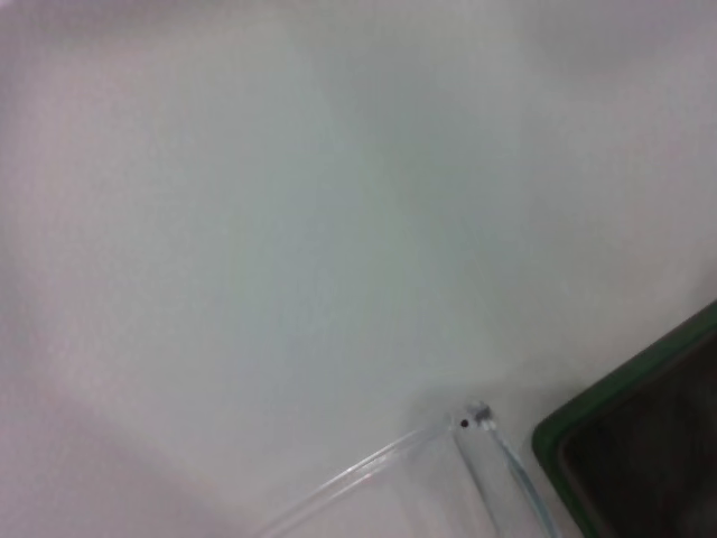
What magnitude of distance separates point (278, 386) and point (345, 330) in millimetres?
28

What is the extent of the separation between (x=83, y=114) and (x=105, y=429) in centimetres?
9.8

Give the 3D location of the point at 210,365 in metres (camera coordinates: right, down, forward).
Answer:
(-0.050, 0.030, 0.217)

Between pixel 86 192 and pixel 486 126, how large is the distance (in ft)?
0.430

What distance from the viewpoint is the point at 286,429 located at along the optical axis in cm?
22.0

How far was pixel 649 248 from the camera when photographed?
0.240m

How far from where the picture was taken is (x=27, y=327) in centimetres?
21.0

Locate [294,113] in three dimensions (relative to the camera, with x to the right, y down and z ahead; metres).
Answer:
(-0.023, -0.051, 0.220)

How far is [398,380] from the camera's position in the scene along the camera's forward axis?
224 mm

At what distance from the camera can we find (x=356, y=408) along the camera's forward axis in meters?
0.222

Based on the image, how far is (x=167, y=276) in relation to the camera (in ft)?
0.707

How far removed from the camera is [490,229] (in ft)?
0.757

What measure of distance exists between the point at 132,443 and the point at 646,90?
0.686 feet

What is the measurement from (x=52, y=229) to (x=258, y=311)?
0.221ft

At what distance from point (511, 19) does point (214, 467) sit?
0.582 ft

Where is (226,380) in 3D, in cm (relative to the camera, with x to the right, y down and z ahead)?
(-4.5, 3.5, 21.8)

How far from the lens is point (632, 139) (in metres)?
0.239

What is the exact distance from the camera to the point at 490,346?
0.229 metres
